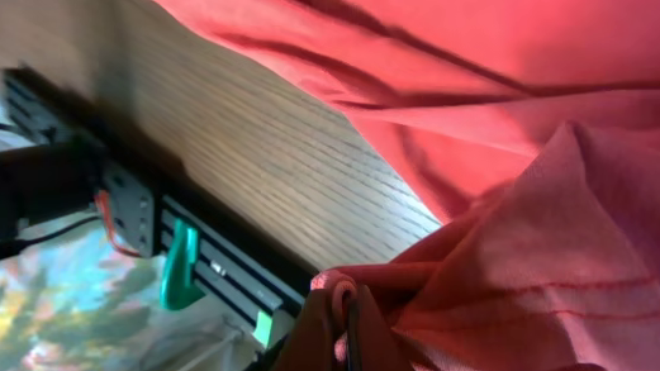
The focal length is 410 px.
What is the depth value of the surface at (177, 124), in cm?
approx. 31.0 centimetres
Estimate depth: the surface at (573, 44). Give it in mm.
approx. 147 millimetres
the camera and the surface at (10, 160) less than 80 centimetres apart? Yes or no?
yes
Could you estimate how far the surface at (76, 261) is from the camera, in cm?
approx. 106.1 centimetres
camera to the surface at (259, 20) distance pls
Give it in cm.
approx. 21.8 centimetres
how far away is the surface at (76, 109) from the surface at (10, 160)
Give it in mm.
approx. 94 millimetres
